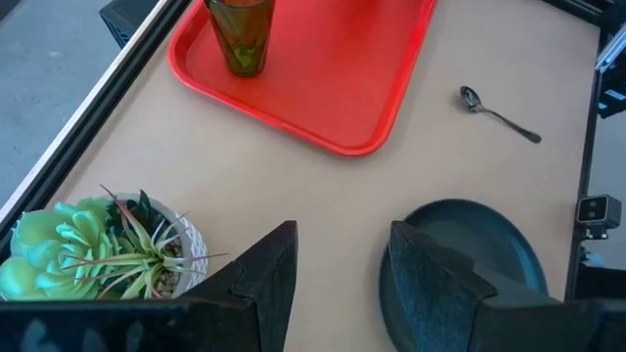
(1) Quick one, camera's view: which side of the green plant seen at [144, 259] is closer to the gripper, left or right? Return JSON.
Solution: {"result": "right"}
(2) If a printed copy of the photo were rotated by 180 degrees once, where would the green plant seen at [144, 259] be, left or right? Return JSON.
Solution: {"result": "right"}
